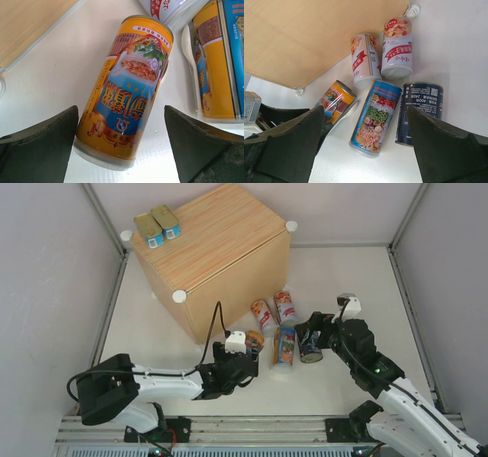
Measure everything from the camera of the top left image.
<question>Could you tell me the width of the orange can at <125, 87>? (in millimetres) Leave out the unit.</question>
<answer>59</answer>
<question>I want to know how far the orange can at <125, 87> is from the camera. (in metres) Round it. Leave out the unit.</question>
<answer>0.13</answer>
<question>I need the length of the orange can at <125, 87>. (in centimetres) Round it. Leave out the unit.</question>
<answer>14</answer>
